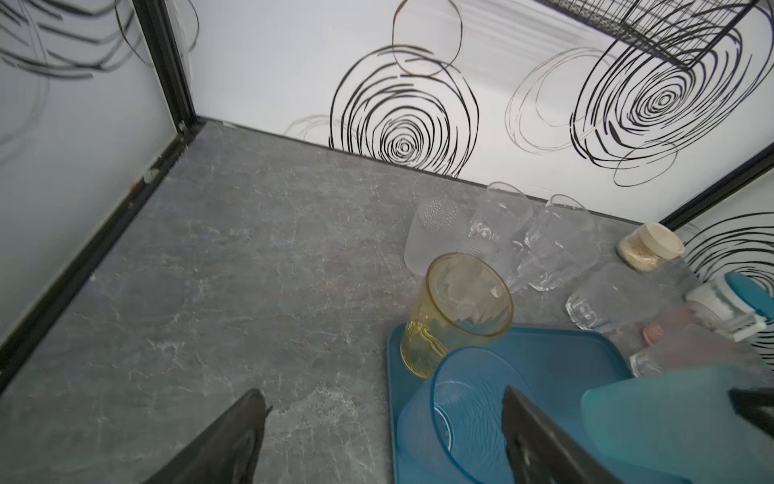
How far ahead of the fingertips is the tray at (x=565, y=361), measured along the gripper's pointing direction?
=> Around 0.220 m to go.
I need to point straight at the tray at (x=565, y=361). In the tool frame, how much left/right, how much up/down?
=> Go 0.270 m right and 0.233 m down.
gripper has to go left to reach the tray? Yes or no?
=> no
